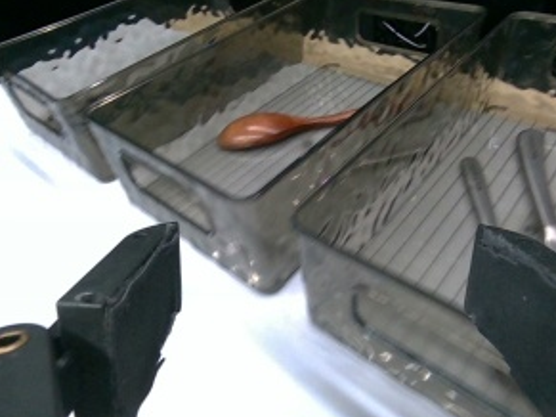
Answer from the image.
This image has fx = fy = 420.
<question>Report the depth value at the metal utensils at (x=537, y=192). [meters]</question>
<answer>0.266 m</answer>
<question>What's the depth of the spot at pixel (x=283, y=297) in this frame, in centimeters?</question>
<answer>23.6 cm</answer>
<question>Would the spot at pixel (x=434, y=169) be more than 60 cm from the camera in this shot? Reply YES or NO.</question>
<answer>NO</answer>
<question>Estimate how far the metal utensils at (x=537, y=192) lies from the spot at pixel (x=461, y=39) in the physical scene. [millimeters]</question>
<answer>116 mm</answer>
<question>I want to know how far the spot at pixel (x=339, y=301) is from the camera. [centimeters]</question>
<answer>18.5 cm</answer>
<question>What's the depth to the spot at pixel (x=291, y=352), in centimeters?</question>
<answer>21.1 cm</answer>
